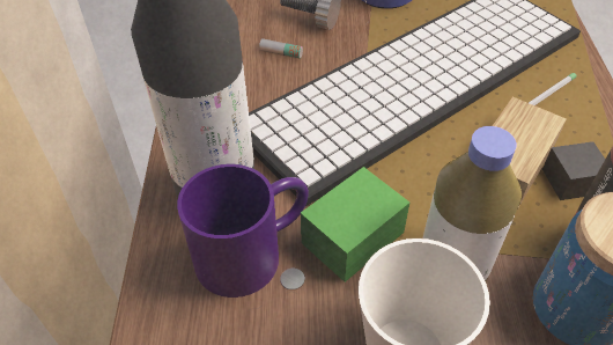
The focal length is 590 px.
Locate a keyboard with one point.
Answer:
[401,89]

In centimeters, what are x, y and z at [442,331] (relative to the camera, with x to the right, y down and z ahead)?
(10.7, 12.5, 45.7)

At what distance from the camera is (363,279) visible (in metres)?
0.398

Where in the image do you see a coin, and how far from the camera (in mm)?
(292, 279), 507 mm

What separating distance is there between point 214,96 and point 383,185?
16.9 centimetres

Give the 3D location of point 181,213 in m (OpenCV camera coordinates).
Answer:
(-0.094, 0.031, 0.450)

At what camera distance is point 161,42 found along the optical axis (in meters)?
0.408

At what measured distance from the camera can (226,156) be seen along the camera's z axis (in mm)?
494

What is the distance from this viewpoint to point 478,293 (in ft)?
1.309

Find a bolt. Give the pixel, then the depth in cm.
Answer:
(312, 6), 73.1 cm

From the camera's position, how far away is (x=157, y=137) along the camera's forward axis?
24.54 inches

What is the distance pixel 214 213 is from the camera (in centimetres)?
51.8

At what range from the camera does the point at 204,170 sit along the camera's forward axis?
0.478m

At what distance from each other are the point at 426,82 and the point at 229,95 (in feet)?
0.925

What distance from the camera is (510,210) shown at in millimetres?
414

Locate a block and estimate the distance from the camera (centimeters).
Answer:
(353, 222), 49.2 centimeters
